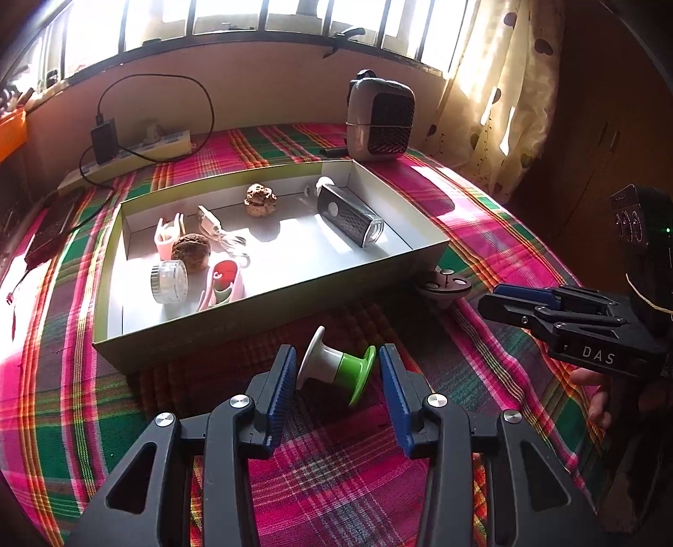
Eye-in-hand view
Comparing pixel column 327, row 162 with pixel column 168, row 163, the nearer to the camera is pixel column 327, row 162.
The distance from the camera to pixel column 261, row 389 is 3.3 inches.
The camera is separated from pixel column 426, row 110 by 23.7 inches.
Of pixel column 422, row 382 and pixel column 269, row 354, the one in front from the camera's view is pixel column 422, row 382.
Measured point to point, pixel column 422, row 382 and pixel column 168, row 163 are 16.3 inches apart.
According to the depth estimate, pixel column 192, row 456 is 2.5 inches from the camera.
